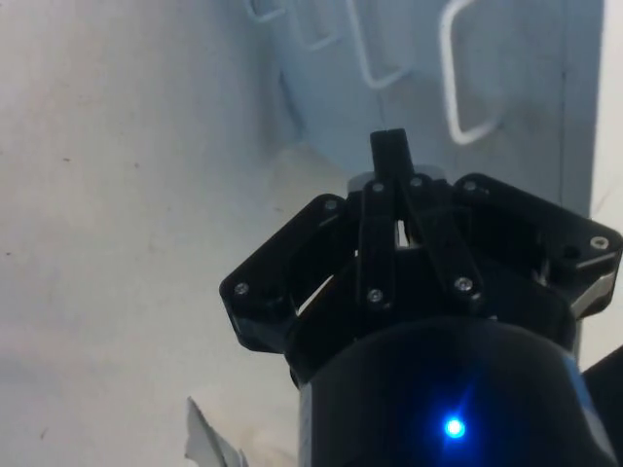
[request] how far away is point column 11, row 150 from the camera in this shot
In inches, please.
[reply] 18.2
[request] Estimate depth: point column 144, row 129. In inches, please.
[reply] 19.8
[request] how far behind point column 55, row 274, depth-wise, is point column 120, row 426, in inches?
[reply] 5.3
[request] Need depth of point column 123, row 316 from the camera. In inches, please.
[reply] 23.4
